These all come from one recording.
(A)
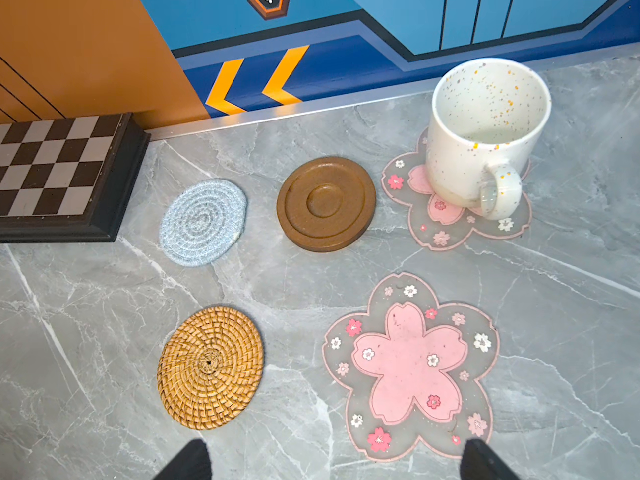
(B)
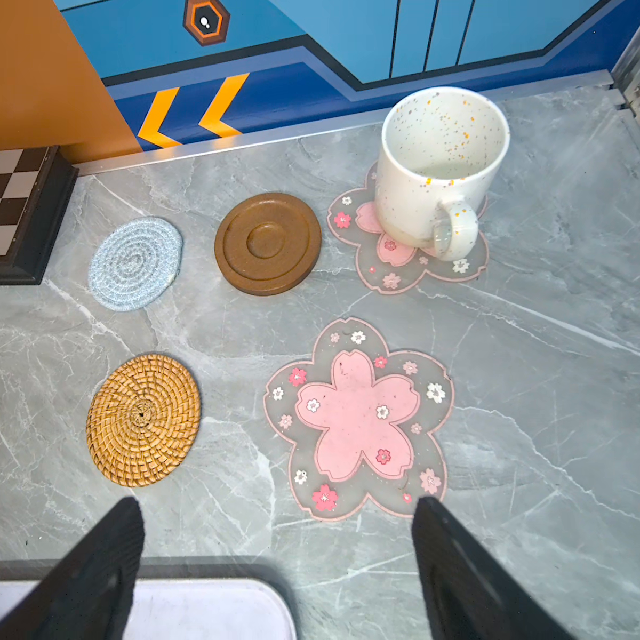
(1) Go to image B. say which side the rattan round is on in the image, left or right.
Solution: Left.
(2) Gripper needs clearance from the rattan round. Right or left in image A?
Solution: Right.
